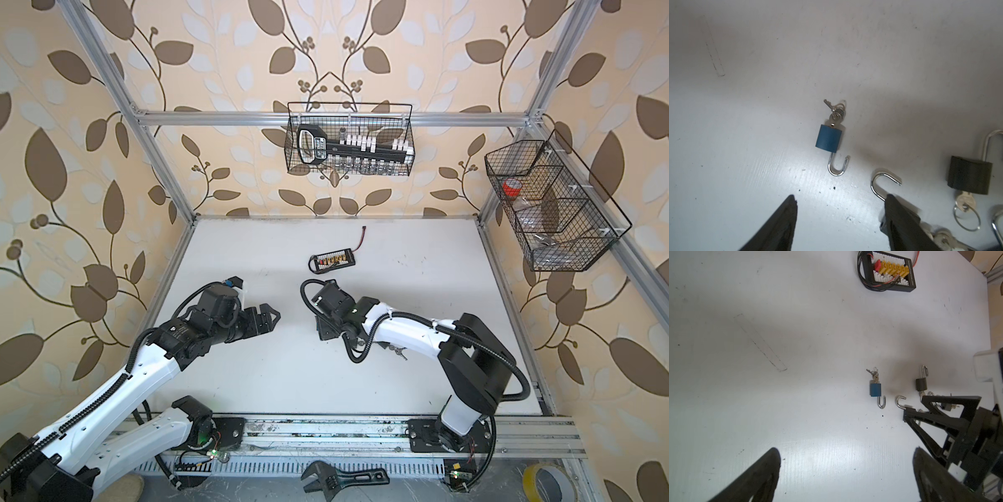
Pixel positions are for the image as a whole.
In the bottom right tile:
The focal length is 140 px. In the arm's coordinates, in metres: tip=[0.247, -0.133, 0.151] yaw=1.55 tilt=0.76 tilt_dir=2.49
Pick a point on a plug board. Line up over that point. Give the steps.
Plug board: pixel (890, 272)
Spot straight below the gripper: (801, 422)
Offset right in the picture ≈ 0.169 m
Offset up in the picture ≈ 0.284 m
Picture right, in the arm's axes = (cos(yaw), sin(yaw)) = (cos(1.55), sin(1.55)) = (0.021, 1.000)
Picture up, in the arm's axes = (-sin(yaw), cos(yaw)) = (-1.000, 0.021)
Move = offset right * picture right + offset up * picture up = 0.169 * (0.021, 1.000) + 0.284 * (-1.000, 0.021) = (-0.280, 0.175) m
Goal = tip + move = (0.247, -0.133) + (-0.280, 0.175) = (-0.033, 0.042) m
Length of the move = sqrt((-0.280)^2 + 0.175^2) = 0.330 m
Lined up before moving (within 0.02 m)? 0.330 >= 0.02, so no
